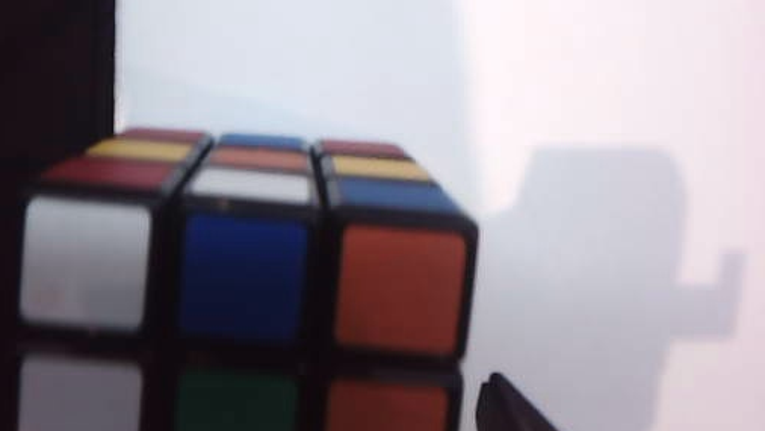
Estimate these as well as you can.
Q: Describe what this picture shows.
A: A slightly blurry close-up shows a scrambled puzzle cube with coloured squares in front of a pale surface with a shadow on it.
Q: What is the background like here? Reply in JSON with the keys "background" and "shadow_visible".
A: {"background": "plain pale surface, with a dark area at the left", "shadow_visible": true}
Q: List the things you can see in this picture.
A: There is a multicoloured puzzle cube, a dark pointed tip at the bottom edge, a pale background and a grey shadow.
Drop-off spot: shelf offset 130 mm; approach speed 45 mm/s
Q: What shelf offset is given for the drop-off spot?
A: The shelf offset for the drop-off spot is 130 mm.
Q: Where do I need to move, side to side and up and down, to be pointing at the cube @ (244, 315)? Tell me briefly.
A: Roughly 3 mm to the right and 18 mm up.
